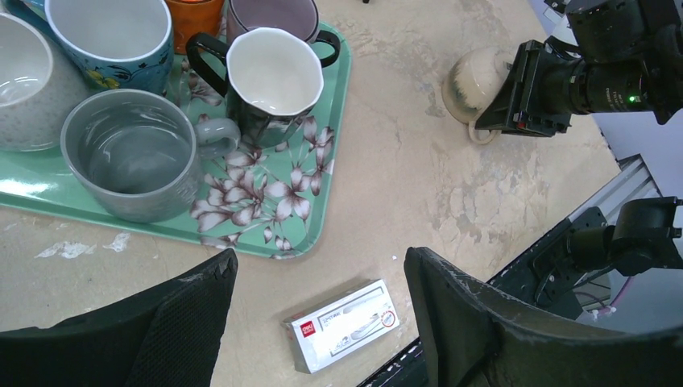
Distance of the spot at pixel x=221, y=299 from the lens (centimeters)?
Looks like 13.0 centimeters.
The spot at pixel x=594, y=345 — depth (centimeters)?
4.7 centimeters, roughly.
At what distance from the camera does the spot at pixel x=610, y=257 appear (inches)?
I'd estimate 18.2 inches.
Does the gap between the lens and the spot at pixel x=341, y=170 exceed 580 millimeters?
No
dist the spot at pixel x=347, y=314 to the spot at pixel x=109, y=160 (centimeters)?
Looks like 27.4 centimeters.
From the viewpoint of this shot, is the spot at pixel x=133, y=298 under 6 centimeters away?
No
